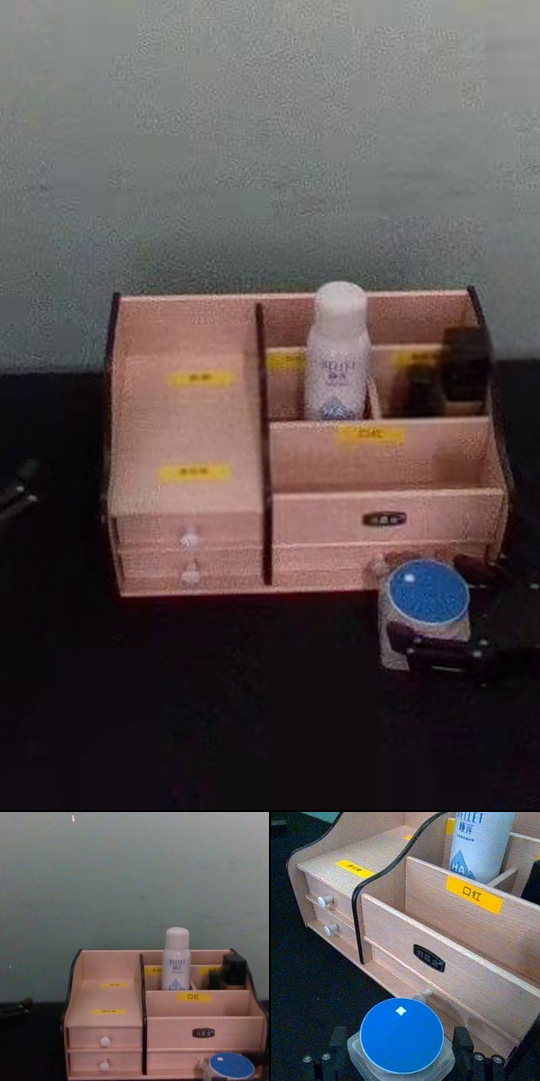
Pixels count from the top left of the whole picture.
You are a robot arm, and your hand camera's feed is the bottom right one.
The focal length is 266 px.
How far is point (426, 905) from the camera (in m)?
0.254
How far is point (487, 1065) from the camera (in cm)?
13.4
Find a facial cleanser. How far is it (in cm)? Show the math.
Position in the image: (483, 833)
Endpoints: (454, 824), (508, 838)
Apparent size = sqrt((508 - 454)^2 + (838 - 824)^2) = 56 px
True size ≈ 4.3 cm
Depth = focal length * true size / apparent size = 266 * 4.3 / 56 = 20.4 cm
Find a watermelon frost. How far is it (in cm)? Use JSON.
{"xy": [402, 1040], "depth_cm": 16.4}
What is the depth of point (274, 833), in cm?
32.2
